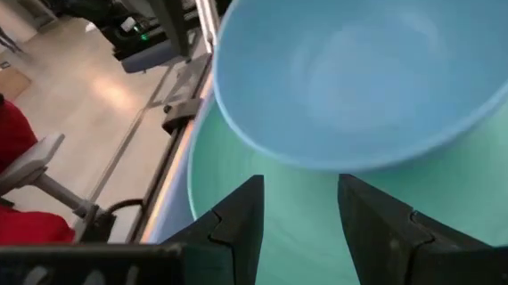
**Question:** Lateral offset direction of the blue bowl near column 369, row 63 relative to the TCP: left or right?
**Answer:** Right

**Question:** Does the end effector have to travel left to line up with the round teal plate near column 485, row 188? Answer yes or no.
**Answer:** No

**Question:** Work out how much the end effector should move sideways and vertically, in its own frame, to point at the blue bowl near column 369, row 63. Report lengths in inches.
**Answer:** 2.1 in to the right, 1.3 in up

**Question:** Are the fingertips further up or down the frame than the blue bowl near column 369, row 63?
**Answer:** Down

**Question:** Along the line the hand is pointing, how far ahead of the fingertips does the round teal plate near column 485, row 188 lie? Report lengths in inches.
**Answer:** Approx. 0.9 in

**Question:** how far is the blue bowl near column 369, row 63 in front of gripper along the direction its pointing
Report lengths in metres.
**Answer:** Approx. 0.097 m

